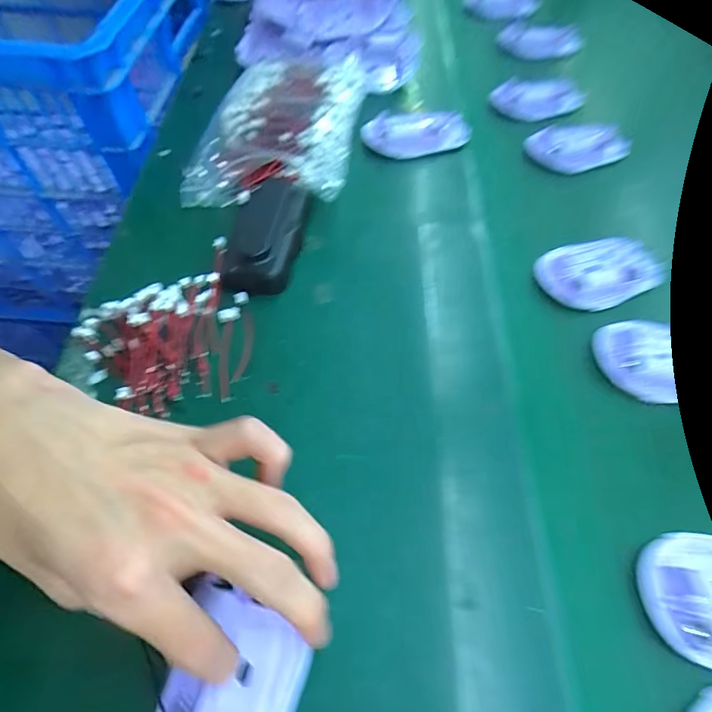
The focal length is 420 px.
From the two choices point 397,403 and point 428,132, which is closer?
point 397,403

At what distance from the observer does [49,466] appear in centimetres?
16.0

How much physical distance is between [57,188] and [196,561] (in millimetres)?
493

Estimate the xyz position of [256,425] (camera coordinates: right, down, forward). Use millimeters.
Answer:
(-44, 30, 187)

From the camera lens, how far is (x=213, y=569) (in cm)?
16.3

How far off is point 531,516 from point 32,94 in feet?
1.770

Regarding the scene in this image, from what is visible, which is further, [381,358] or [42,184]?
[42,184]

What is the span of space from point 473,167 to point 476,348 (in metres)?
0.190

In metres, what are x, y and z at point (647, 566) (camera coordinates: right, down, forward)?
(0.157, 0.113, 0.228)

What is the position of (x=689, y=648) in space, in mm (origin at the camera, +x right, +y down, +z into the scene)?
(162, 142, 206)

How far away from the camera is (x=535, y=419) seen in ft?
0.966

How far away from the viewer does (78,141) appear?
1.383 feet

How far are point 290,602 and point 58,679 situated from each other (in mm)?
141

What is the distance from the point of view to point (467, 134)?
1.300 ft

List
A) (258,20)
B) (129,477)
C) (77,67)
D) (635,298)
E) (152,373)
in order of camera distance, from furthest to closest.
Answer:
(258,20) > (77,67) > (635,298) > (152,373) > (129,477)

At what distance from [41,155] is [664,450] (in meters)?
0.610

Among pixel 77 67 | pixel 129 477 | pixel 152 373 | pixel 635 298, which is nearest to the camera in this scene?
pixel 129 477

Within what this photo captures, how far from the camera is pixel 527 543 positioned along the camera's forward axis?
0.901 feet

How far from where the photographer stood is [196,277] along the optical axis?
0.316 meters

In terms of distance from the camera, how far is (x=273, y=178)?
346 mm

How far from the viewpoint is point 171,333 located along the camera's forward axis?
0.947 ft

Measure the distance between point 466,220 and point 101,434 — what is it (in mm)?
303
